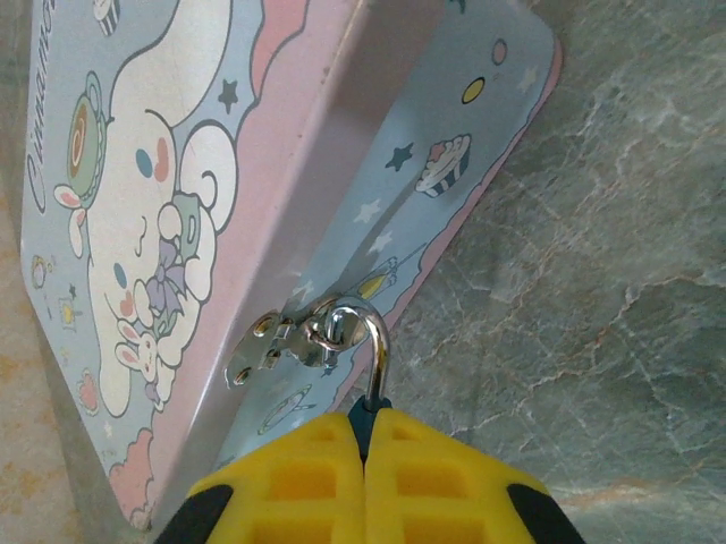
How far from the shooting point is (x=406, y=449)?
0.074 meters

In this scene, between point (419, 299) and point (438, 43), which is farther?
point (419, 299)

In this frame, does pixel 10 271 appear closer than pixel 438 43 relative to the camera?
No

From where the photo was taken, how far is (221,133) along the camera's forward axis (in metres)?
0.080

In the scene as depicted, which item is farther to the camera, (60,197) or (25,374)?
(25,374)

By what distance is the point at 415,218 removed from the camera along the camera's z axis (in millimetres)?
109

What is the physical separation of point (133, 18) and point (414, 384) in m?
0.128

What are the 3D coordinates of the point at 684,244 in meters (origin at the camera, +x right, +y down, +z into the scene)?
(0.070, -0.005, 0.097)

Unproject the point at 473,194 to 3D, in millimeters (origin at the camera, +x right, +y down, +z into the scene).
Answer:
(29, -20, 122)

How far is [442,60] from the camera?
0.247 feet

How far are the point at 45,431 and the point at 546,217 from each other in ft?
2.185

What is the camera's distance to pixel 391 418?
8.6 centimetres

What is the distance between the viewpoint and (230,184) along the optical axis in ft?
0.264

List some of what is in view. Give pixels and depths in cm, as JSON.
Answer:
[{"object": "pale-blue tin", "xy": [170, 205], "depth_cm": 9.5}, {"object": "latch", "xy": [272, 343], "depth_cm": 10.1}]

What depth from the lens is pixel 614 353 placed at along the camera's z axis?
10.9cm

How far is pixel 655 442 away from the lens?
106 mm

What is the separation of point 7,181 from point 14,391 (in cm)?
25.5

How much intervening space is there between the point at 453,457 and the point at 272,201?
0.051 meters
